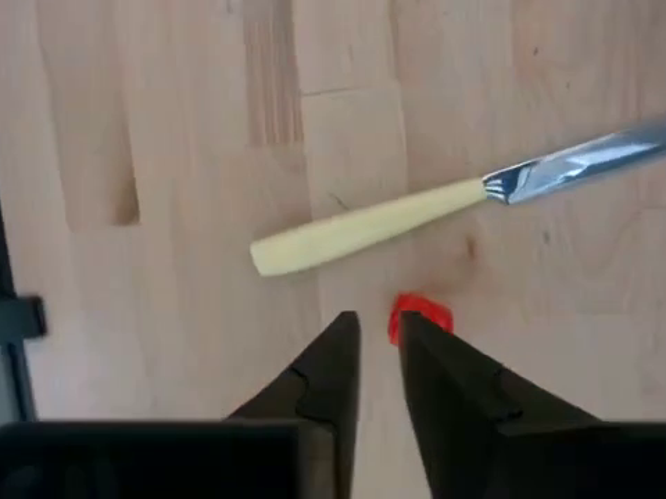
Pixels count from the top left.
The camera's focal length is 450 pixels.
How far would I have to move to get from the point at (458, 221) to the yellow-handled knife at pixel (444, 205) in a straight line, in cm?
1.1

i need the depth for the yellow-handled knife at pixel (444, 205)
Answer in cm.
19.6

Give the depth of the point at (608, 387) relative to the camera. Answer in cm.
19.5

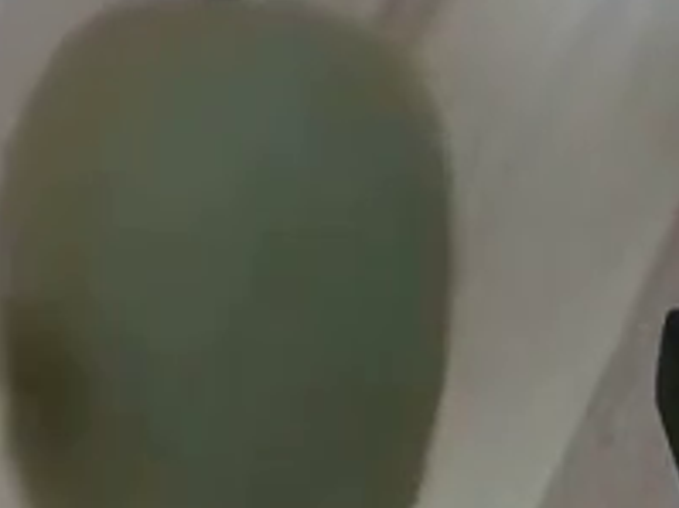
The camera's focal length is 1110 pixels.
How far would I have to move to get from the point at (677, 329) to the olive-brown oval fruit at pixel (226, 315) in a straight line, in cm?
4.4

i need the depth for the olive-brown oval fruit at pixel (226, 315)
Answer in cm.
9.8

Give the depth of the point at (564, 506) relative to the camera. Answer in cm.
15.4

